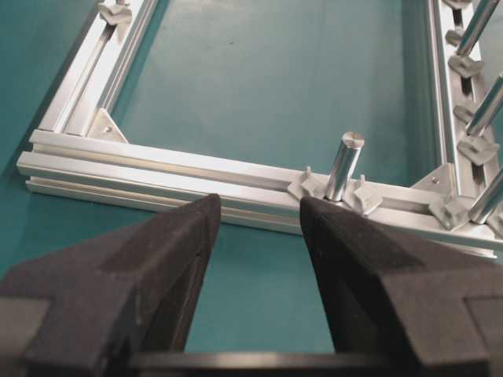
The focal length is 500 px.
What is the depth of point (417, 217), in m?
0.31
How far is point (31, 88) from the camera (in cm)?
38.4
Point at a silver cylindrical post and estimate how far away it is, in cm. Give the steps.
Location: (351, 143)
Endpoints: (334, 163), (354, 170)
Span in the image = √((354 - 334)² + (170 - 163)²) = 21 px
Real span ≈ 1.2 cm
Depth = focal length · real span / span in the image = 500 · 1.2 / 21 = 28.6 cm
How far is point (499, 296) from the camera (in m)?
0.07
